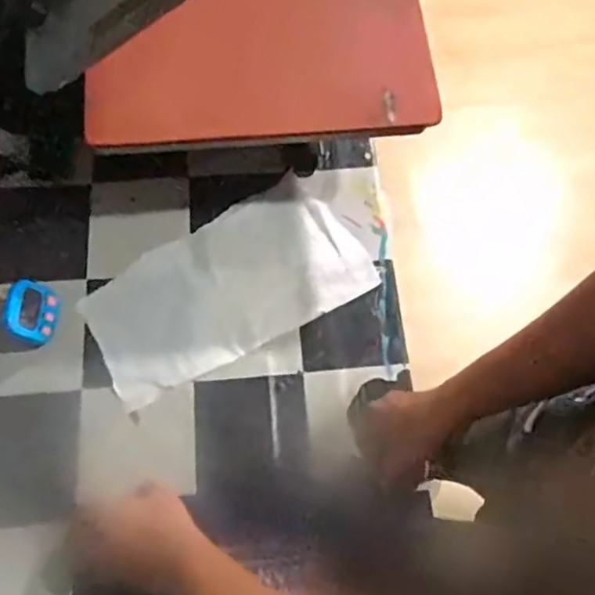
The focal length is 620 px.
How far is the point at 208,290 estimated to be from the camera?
73.8 cm

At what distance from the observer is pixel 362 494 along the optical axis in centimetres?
65.8

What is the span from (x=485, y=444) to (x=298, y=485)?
200mm

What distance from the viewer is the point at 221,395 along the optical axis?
0.71 metres

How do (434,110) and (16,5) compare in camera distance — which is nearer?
(16,5)

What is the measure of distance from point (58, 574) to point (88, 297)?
30.3 cm

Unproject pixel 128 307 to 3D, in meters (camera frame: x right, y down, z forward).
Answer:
(-0.201, 0.012, 0.733)

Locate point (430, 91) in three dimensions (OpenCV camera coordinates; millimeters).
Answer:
(186, -287, 865)

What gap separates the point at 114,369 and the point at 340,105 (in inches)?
18.89

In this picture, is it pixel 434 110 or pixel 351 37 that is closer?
pixel 351 37

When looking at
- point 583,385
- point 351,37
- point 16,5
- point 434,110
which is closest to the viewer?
point 583,385

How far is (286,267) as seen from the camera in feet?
2.51

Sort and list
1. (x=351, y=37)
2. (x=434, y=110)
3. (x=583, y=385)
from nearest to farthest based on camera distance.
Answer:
1. (x=583, y=385)
2. (x=351, y=37)
3. (x=434, y=110)

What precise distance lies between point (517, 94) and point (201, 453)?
164.6 centimetres

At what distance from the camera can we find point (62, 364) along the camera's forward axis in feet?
2.32

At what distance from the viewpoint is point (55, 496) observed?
66.6 centimetres

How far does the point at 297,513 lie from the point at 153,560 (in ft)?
0.59

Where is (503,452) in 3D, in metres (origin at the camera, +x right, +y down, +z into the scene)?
(0.202, 0.152, 0.609)

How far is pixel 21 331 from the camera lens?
700 mm

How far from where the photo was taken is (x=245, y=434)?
0.69 meters

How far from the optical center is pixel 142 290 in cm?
73.9

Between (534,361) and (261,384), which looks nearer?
(534,361)

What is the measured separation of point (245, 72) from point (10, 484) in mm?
584
